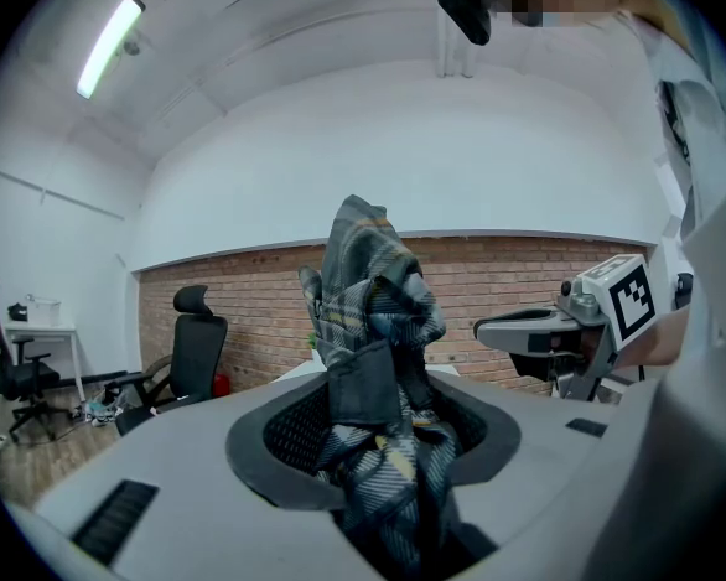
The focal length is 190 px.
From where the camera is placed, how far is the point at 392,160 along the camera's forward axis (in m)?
0.898

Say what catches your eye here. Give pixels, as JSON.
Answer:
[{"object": "umbrella", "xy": [374, 377]}]

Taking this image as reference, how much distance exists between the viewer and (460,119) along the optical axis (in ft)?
2.634

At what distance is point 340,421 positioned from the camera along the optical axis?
0.087 meters

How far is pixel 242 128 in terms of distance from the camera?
1232 mm

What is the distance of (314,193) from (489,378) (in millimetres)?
1460

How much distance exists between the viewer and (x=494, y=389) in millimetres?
74

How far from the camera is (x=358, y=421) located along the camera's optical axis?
0.273 ft

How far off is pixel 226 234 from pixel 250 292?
462 millimetres

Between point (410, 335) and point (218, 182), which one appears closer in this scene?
point (410, 335)

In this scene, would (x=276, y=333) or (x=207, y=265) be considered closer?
(x=276, y=333)

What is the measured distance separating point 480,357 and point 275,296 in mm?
1286

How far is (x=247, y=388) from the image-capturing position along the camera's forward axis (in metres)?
1.228

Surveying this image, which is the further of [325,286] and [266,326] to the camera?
[266,326]

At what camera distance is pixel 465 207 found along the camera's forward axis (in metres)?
0.813

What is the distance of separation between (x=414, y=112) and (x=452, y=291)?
1.149m

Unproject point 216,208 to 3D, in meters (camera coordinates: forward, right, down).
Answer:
(1.203, -1.173, -0.635)

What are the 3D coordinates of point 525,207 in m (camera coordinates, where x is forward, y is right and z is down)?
(0.737, 0.859, -0.435)
